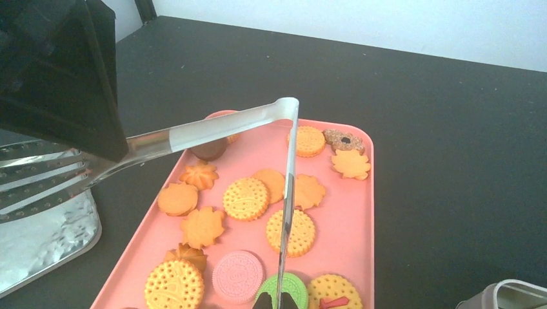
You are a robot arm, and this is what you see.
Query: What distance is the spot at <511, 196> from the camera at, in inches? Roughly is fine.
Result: 11
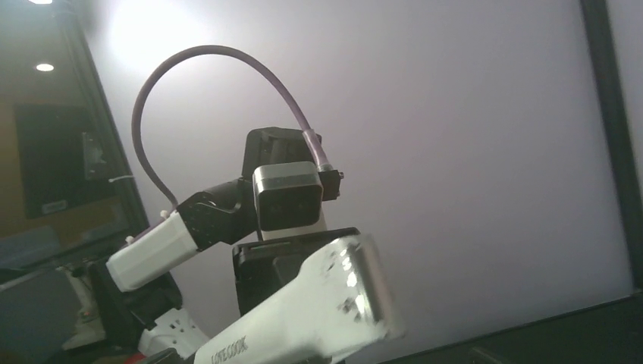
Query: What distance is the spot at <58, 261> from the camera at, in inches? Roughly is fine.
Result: 28
